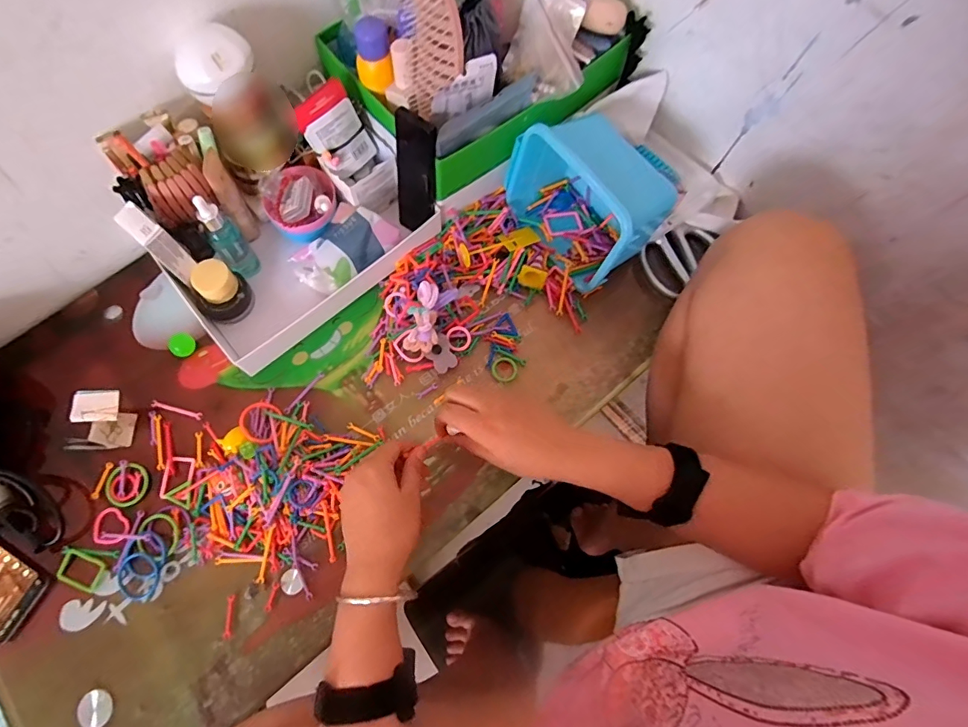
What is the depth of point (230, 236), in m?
0.53
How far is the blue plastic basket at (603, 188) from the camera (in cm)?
54.3
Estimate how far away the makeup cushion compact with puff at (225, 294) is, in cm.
56.1
